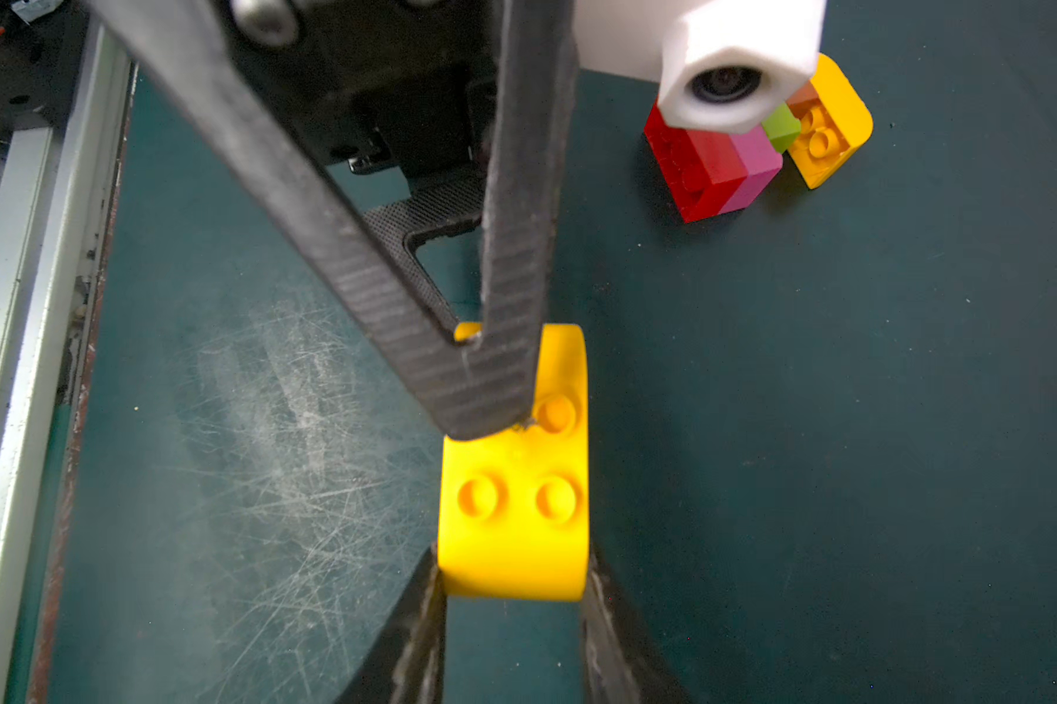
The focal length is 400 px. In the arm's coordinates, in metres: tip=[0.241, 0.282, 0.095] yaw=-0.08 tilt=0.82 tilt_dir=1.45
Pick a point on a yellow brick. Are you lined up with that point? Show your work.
Yellow brick: at (514, 477)
Where the gripper would land if lowered vertically: (501, 572)
Error right in the image ~ 0.002 m
Error up in the image ~ 0.019 m
Image right, in the arm's axes = (cos(yaw), sin(yaw)) = (cos(-0.08), sin(-0.08)) = (0.997, -0.080)
Image up, in the arm's axes = (-sin(yaw), cos(yaw)) = (0.080, 0.997)
Move = error right * image right + error up * image up = 0.002 * (0.997, -0.080) + 0.019 * (0.080, 0.997) = (0.004, 0.019) m
New position = tip + move = (0.241, 0.282) + (0.004, 0.019) = (0.245, 0.301) m
Length of the move = sqrt(0.004**2 + 0.019**2) = 0.019 m
Lined up (within 0.02 m)? 0.019 < 0.02, so yes
